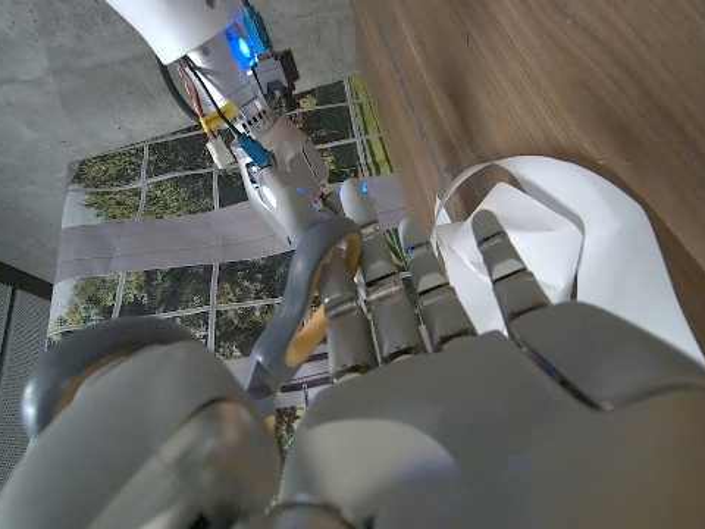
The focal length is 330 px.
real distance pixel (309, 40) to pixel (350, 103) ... 18.7 cm.
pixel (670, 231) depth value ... 18.8 cm.
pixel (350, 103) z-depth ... 97.3 cm.
